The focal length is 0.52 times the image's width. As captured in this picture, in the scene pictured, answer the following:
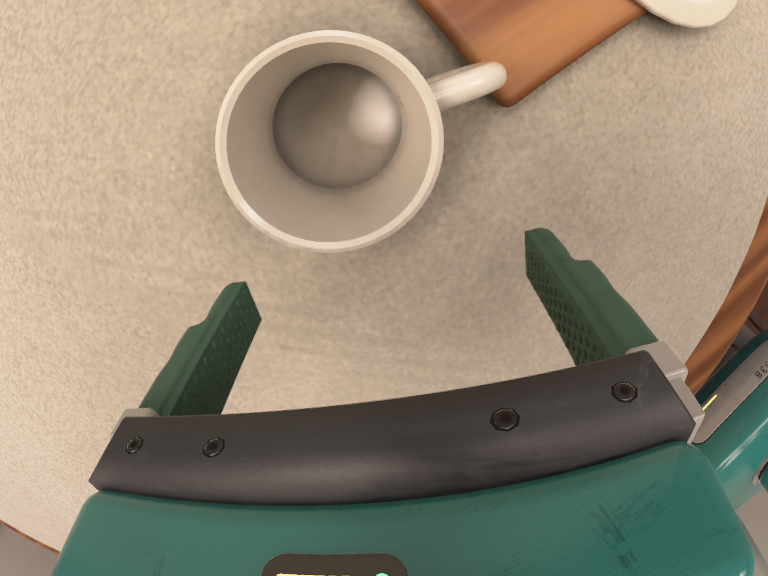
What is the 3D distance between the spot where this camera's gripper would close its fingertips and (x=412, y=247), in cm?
7.4

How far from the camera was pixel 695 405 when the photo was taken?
2.36 inches

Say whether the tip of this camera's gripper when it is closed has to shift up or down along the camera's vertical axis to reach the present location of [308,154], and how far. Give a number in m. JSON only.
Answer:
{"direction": "up", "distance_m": 0.062}

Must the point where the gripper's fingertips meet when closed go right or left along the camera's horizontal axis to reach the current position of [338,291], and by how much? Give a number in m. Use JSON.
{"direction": "left", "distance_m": 0.027}

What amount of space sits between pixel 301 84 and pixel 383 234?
9.5 centimetres

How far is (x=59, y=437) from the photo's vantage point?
0.291 meters

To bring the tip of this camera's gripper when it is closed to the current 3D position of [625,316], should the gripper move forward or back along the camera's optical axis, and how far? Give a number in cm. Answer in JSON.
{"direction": "back", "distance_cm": 6.6}

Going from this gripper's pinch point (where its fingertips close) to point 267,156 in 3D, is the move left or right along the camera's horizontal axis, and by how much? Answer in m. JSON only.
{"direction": "left", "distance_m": 0.053}

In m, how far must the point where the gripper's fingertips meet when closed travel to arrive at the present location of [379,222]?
0.023

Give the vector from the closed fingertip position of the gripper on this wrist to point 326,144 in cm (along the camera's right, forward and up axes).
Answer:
(-2.9, 3.3, 6.7)

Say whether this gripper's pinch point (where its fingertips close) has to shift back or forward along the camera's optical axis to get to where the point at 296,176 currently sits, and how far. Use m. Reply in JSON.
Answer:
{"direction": "forward", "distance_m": 0.038}

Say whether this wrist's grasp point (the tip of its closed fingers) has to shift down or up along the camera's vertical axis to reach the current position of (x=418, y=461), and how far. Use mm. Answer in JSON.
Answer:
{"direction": "down", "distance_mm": 30}

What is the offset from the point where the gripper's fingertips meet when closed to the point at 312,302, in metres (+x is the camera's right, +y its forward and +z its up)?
(-0.043, 0.082, -0.013)

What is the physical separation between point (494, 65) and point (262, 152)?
102 millimetres

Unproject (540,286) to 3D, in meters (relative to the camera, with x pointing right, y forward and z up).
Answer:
(0.054, 0.129, 0.001)

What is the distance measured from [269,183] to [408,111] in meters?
0.066

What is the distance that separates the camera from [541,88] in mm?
182

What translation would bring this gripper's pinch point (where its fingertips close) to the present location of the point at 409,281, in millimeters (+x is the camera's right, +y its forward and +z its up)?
(15, 80, 0)

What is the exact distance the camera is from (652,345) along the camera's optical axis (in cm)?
7.5

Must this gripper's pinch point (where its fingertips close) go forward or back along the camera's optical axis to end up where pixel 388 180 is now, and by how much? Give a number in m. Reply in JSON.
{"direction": "forward", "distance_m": 0.020}
